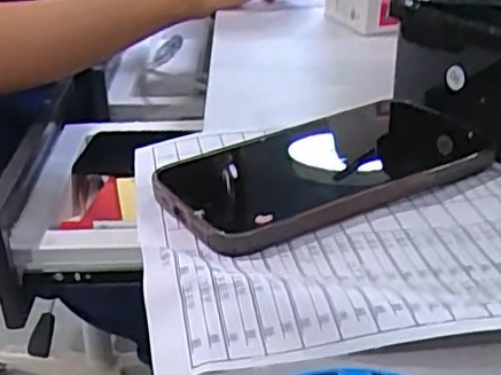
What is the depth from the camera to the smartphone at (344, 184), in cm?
34.7
